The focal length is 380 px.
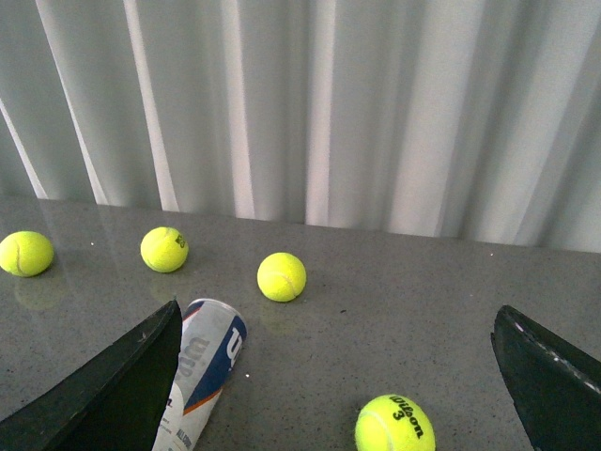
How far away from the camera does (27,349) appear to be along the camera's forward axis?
0.45 m

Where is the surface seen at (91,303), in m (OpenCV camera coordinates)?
(-0.294, 0.102, 0.521)

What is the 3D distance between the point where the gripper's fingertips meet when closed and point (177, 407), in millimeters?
279

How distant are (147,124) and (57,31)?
18.5cm

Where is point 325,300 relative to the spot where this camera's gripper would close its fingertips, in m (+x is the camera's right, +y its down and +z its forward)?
(0.027, 0.078, 0.434)

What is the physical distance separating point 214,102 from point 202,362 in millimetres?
462

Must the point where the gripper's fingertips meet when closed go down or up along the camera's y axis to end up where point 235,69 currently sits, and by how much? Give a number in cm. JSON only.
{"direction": "up", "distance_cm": 27.5}

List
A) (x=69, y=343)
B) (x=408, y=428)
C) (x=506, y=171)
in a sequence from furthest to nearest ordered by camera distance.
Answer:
(x=506, y=171) > (x=69, y=343) > (x=408, y=428)

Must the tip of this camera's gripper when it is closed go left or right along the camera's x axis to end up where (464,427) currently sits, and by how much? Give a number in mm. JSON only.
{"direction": "right", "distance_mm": 155}

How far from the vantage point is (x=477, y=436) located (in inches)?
14.25

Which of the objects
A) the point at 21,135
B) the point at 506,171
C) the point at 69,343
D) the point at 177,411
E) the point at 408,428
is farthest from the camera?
the point at 21,135

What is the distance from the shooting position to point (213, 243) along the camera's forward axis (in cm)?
65.8

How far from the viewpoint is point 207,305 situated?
0.41 m

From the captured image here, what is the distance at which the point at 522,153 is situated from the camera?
605mm

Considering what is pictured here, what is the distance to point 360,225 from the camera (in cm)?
73.5

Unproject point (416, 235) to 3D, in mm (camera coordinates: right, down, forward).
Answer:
(220, 10, 710)

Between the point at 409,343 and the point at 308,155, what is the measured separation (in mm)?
359

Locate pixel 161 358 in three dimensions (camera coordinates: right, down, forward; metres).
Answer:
(-0.033, 0.030, 0.088)

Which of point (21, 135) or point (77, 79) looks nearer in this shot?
point (77, 79)

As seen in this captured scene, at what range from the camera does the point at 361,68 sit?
570mm

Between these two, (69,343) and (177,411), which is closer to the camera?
(177,411)

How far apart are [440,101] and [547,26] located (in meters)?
0.16

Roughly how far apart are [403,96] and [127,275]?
518mm

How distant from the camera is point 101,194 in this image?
755 mm

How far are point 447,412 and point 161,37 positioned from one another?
2.114 ft

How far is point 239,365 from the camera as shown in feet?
1.42

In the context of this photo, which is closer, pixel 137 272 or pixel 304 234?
pixel 137 272
